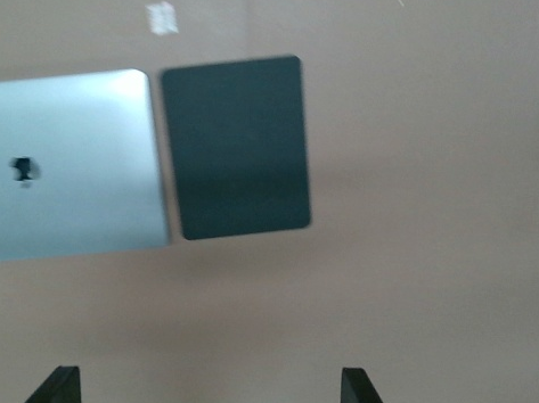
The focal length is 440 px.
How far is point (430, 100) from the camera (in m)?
0.519
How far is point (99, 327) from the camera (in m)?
0.586
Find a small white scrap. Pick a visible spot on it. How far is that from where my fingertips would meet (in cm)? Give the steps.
Where the fingertips would meet: pixel (211, 377), depth ≈ 16.4 cm
Small white scrap: pixel (161, 13), depth ≈ 48.3 cm
Ahead = object depth - fingertip depth = 48.3 - 16.4 = 31.9 cm
Right of the fingertips ≈ -7.6 cm
Down from the fingertips ≈ -28.0 cm
Straight-line distance = √(ahead² + right² + down²) = √(31.9² + (-7.6)² + (-28.0)²) = 43.1 cm
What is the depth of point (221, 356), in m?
0.604
